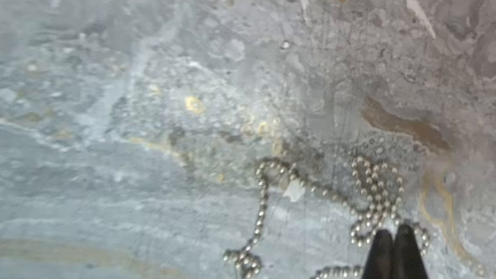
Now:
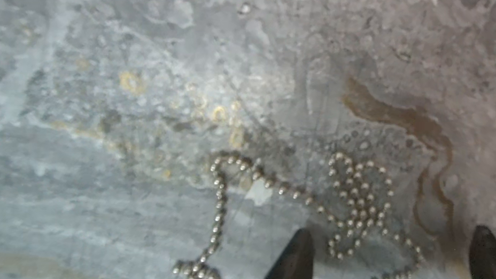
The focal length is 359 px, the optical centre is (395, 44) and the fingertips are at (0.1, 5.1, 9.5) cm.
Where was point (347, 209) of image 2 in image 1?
[366, 203]
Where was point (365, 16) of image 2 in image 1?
[379, 48]
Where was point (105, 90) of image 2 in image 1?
[173, 111]
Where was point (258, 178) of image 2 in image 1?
[294, 179]
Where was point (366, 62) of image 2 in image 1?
[380, 84]
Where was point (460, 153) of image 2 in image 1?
[457, 155]
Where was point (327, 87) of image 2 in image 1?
[349, 104]
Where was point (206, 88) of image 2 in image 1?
[254, 108]
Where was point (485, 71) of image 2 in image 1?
[475, 89]
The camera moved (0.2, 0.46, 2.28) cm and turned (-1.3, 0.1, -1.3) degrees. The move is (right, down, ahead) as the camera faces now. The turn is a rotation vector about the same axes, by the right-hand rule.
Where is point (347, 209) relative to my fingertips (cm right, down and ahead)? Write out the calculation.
Same point in image 1: (366, 203)
Lens distortion: small, but non-square pixels can throw off triangulation
Depth ≈ 9.6 cm
Right of the camera ≈ -1.3 cm
Down from the camera ≈ 4.1 cm
Offset = (right, down, depth) − fingertips = (-1.3, 4.1, 9.6) − (0.1, 5.1, 9.5) = (-1.4, -1.0, 0.1) cm
Between the fingers? yes
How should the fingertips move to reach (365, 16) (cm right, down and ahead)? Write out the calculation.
Same point in image 1: (379, 48)
Lens distortion: small
Corrected for the turn = (379, 48) rotated by (1.3, -0.1, 1.3) degrees = (378, 39)
Disparity in y = 39 − 16 = 23 px
Pixels from centre = 39 − 44 = -5 px
Depth = (focal length × move down − pixels from centre × move ahead) / disparity = (359 × 0.46 − (-5) × 2.28) / 23 = (165.14 − (-11.4)) / 23 = 176.54 / 23 = 7.7 cm
Right of the camera = (x − centre x) × depth / focal length = (365 − 395) × 7.7 / 359 = -0.6 cm
Down from the camera = (y − centre y) × depth / focal length = (16 − 44) × 7.7 / 359 = -0.6 cm
Offset = (right, down, depth) − fingertips = (-0.6, -0.6, 7.7) − (0.1, 5.1, 9.5) = (-0.7, -5.7, -1.8) cm
Between the fingers? no
